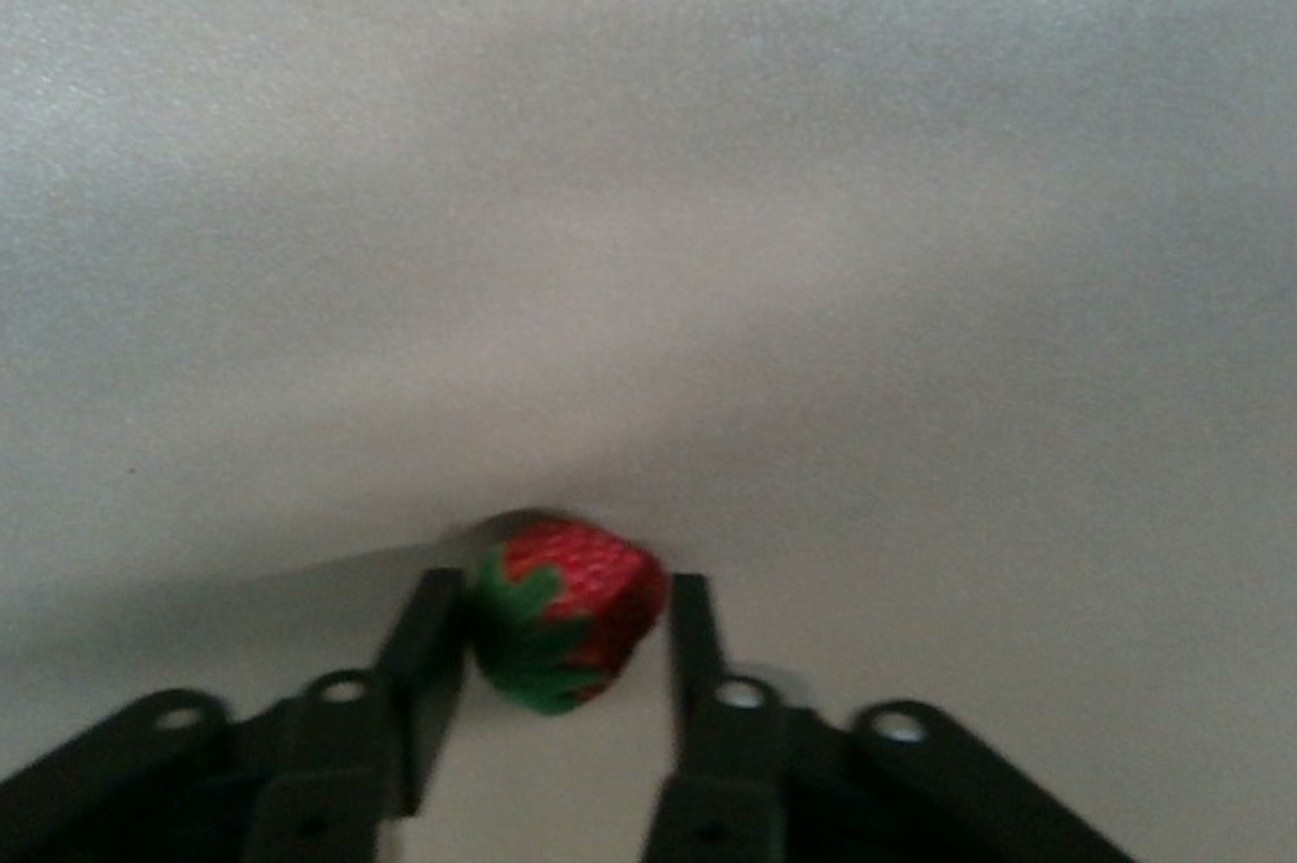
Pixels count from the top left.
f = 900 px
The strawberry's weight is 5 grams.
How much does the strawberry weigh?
The strawberry weighs 5 grams.
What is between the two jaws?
It is a strawberry, red with green leaves.
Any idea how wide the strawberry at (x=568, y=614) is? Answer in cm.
2.9 cm
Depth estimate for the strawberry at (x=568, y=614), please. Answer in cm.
14.6 cm
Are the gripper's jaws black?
Yes, the gripper's jaws are black.
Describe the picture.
A black two-fingered gripper has its jaws on either side of a small red and green strawberry on a plain greyish surface.
